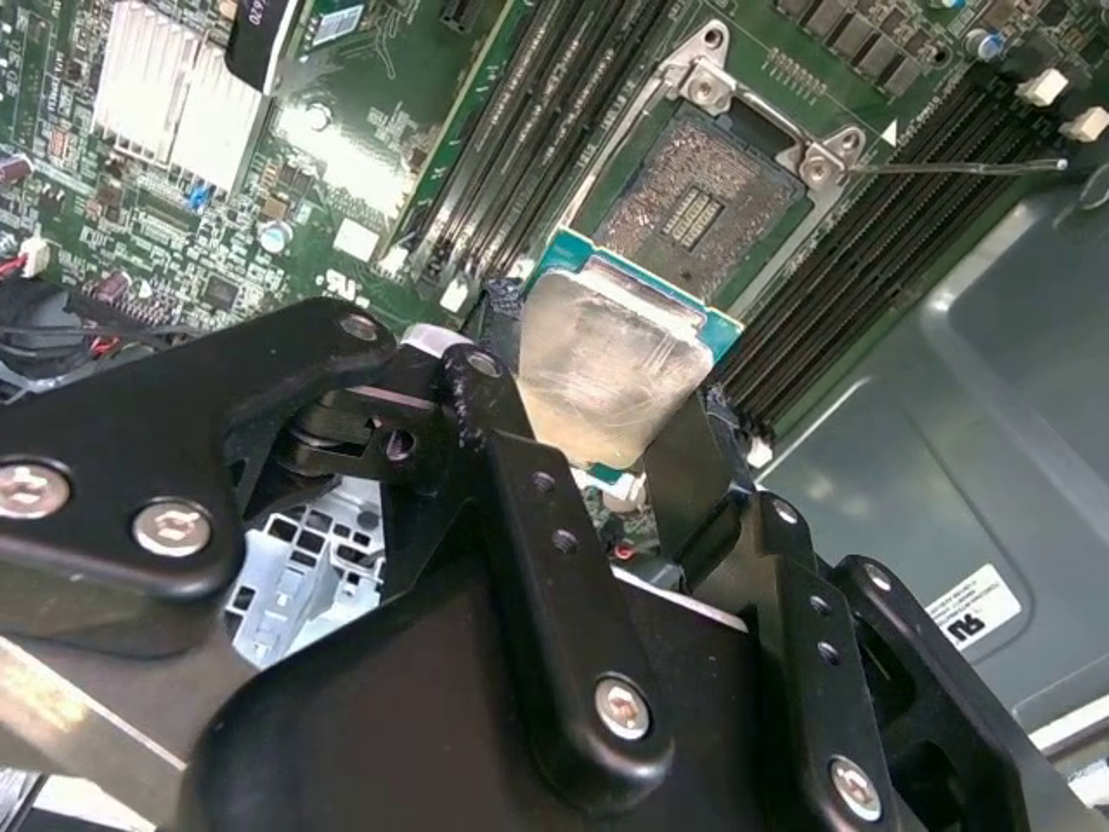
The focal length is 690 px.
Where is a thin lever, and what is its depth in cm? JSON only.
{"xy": [971, 167], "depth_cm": 21.8}
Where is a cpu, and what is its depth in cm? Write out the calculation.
Location: (610, 357)
Opposite edges: (520, 315), (676, 403)
Apparent size = √((676 − 520)² + (403 − 315)²) = 179 px
Actual size ≈ 4.0 cm
Depth = focal length × actual size ÷ apparent size = 690 × 4.0 ÷ 179 = 15.4 cm
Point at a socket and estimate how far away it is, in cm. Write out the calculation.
Location: (704, 208)
Opposite edges: (638, 167), (753, 246)
Apparent size = √((753 − 638)² + (246 − 167)²) = 140 px
Actual size ≈ 4.8 cm
Depth = focal length × actual size ÷ apparent size = 690 × 4.8 ÷ 140 = 23.7 cm
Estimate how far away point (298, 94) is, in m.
0.214
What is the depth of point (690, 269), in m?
0.242
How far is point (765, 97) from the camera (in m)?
0.211
